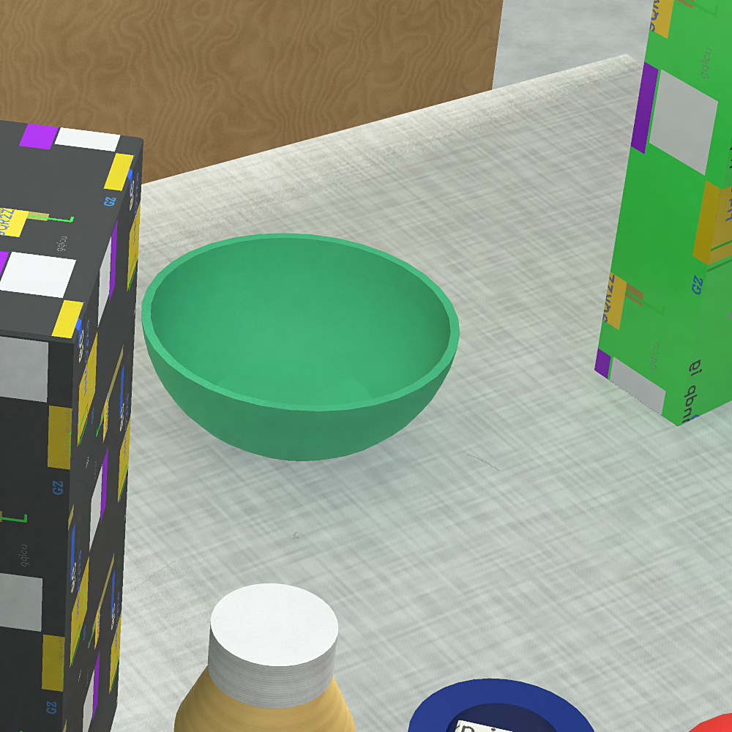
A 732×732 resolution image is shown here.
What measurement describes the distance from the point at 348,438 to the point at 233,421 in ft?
0.118

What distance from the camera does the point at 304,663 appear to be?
0.635 m

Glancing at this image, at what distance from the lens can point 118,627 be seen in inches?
29.70

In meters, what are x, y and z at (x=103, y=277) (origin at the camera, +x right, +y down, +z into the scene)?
(-0.060, -0.020, 0.631)

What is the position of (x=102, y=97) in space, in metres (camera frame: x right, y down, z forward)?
(-0.106, -0.108, 1.105)

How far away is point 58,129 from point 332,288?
0.261 m

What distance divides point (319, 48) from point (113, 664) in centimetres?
46.5

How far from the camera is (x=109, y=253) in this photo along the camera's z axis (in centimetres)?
63.6

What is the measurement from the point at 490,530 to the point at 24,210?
0.867 ft

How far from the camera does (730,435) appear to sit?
91.2cm

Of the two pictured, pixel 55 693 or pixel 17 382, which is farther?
pixel 55 693

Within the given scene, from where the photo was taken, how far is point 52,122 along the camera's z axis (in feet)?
3.598

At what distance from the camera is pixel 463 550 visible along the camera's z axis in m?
0.849

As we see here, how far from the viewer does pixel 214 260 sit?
908mm

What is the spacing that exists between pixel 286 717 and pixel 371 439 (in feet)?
0.731

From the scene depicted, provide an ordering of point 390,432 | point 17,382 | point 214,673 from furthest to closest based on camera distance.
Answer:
point 390,432 > point 214,673 > point 17,382

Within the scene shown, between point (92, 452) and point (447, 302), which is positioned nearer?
point (92, 452)

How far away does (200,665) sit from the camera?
31.26 inches

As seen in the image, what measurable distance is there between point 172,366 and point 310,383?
73 millimetres

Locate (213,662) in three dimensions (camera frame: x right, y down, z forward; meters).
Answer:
(-0.036, 0.069, 0.644)

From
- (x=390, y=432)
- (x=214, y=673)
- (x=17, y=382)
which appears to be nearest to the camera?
(x=17, y=382)

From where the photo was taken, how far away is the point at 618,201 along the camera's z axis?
103.0cm
